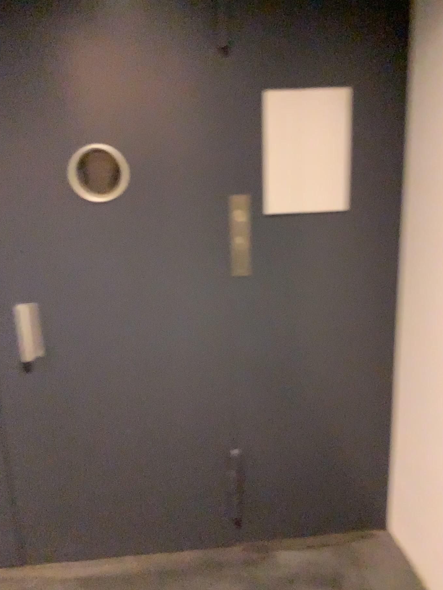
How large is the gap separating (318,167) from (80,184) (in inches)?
33.3

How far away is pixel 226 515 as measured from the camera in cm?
218

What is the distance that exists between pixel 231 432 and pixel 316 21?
1542 millimetres

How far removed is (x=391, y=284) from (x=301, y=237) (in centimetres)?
38

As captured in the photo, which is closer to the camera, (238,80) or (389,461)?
(238,80)

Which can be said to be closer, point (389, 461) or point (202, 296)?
point (202, 296)

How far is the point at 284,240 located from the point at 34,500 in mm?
1417

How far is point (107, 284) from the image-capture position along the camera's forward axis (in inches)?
74.8

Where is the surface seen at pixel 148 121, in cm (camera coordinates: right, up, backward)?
(-25, 59, -177)

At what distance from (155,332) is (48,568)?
1.07 metres

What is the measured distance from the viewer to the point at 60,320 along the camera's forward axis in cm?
192

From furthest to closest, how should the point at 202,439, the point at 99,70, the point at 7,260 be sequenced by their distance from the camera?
1. the point at 202,439
2. the point at 7,260
3. the point at 99,70

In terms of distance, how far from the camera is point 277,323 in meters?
2.00

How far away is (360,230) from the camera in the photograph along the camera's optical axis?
1913 mm

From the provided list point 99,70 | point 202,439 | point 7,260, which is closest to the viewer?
point 99,70

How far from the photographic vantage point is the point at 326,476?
224 centimetres

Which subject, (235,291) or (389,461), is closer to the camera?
(235,291)

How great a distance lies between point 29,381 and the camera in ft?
6.45

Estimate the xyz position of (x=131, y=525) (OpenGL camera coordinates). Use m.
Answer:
(-0.37, -0.94, -2.16)

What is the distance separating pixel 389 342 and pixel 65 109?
4.75 ft

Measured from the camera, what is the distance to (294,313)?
6.57 ft

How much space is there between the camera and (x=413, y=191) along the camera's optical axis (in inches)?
71.5

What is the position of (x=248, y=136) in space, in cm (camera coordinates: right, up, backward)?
(9, 56, -184)
